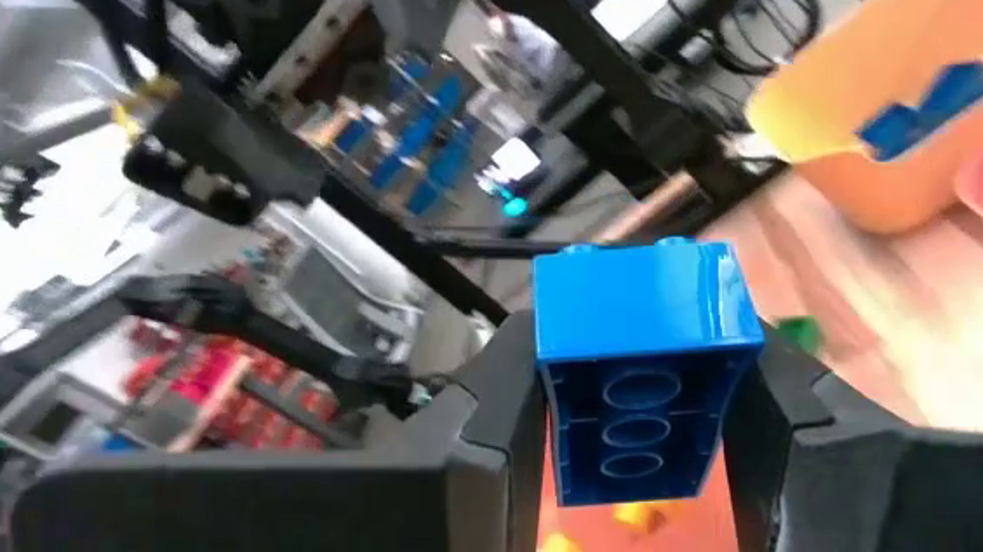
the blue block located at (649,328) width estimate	2.9 cm
